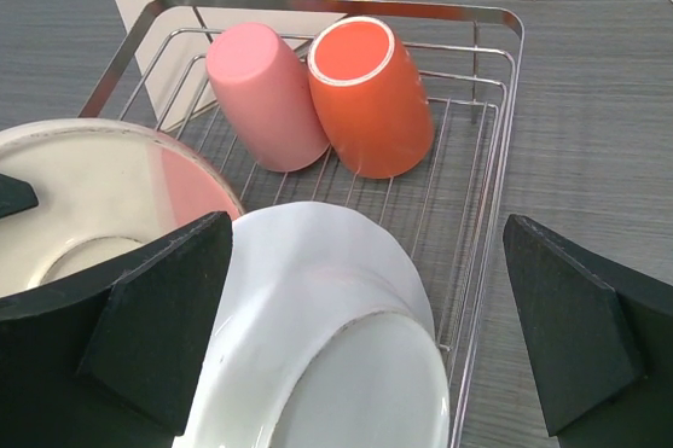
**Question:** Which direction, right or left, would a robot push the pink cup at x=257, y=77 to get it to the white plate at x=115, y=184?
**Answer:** Left.

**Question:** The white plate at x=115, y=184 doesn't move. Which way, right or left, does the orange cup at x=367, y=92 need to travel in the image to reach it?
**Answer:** Left.

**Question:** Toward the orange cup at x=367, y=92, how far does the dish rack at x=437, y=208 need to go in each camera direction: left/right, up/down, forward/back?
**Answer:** Left: 0.055 meters / up: 0.078 meters / back: 0.086 meters.

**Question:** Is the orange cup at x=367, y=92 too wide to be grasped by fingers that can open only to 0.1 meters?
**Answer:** No.

